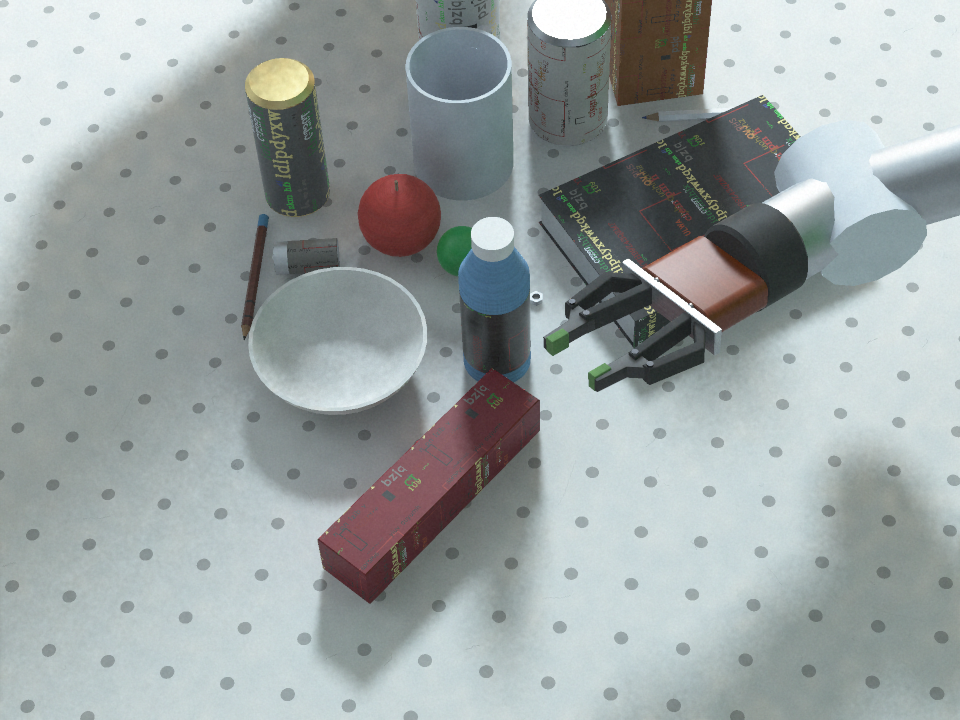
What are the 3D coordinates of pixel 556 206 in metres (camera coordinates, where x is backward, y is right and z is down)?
(-1.479, 0.060, -0.120)

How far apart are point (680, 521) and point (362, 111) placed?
0.472 meters

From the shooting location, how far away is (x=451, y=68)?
1518mm

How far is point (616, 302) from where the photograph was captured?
125.7cm

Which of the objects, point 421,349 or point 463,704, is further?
point 421,349

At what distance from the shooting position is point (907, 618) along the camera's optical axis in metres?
1.298

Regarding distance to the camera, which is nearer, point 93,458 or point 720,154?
point 93,458

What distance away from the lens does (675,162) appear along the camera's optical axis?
59.12 inches

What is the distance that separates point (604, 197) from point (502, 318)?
18.1 cm

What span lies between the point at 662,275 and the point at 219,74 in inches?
20.84

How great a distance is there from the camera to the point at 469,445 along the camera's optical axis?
1.342 meters

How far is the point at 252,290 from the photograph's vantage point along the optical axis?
1473 mm

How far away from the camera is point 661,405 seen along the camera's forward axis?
1407 mm

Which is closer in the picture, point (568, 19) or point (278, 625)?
point (278, 625)

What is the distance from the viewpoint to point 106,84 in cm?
161.8

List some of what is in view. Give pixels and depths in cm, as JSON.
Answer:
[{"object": "can", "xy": [288, 136], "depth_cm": 144.3}, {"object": "pencil", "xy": [254, 274], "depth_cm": 148.2}]

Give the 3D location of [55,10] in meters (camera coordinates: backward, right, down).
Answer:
(-1.673, -0.376, -0.310)

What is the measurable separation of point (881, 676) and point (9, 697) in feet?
1.939
